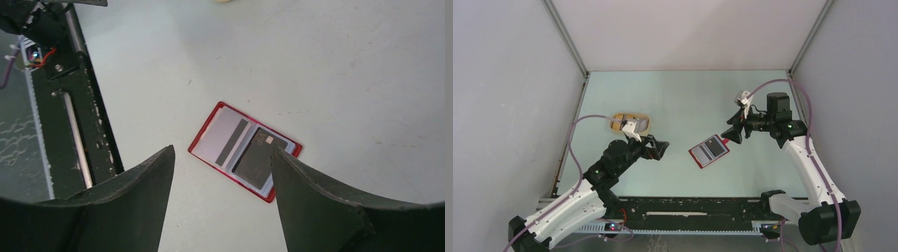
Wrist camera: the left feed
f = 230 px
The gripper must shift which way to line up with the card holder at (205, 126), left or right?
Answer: left
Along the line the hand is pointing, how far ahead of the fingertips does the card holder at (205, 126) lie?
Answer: 16 centimetres
